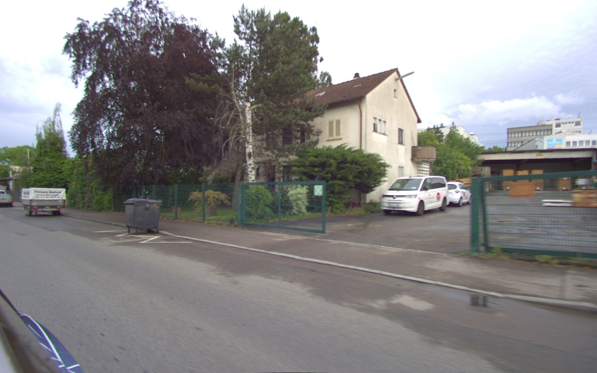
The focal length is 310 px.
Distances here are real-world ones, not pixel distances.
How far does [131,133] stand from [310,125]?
1112 cm

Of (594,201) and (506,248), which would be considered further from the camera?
(506,248)

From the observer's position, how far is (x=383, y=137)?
67.7ft

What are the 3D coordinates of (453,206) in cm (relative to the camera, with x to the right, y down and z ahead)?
(1007, 132, 1958)

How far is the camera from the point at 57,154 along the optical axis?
116 feet

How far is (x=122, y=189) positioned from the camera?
62.4 feet

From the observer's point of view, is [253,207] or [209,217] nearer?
[253,207]

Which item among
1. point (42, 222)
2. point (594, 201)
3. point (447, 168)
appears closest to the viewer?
point (594, 201)

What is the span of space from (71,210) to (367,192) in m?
24.0

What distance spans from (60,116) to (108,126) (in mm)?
23624

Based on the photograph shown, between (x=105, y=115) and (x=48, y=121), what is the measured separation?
71.5 feet

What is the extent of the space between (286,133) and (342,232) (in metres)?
11.1

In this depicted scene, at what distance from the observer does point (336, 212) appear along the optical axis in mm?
15540

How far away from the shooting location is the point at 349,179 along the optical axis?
15200 mm

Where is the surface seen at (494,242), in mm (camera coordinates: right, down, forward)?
(4273, 1180, 6614)

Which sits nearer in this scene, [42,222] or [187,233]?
[187,233]

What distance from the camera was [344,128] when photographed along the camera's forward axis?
19.8 meters

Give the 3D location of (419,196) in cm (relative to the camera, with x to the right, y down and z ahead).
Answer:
(593, 53, 1468)

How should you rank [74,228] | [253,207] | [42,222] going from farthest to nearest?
[42,222] > [74,228] > [253,207]

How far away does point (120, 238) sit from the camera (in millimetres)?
10507

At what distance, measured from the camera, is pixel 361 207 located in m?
18.6

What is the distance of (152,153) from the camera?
59.6 ft

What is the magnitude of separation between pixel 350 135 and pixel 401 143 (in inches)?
229
